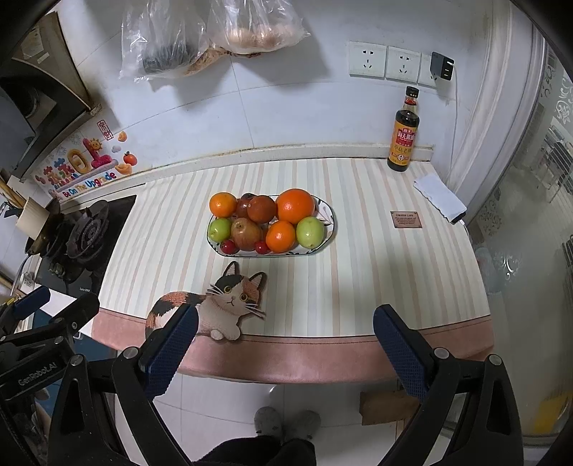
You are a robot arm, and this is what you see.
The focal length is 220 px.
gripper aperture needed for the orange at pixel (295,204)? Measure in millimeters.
around 80 millimeters
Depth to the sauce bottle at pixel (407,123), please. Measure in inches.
around 16.6 inches
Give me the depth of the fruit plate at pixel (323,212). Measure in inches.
around 18.9 inches
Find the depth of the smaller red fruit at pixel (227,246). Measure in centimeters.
around 43.9 centimeters
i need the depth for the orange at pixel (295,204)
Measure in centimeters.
around 42.6 centimeters
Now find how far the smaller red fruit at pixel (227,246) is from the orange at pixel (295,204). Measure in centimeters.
around 15.9 centimeters
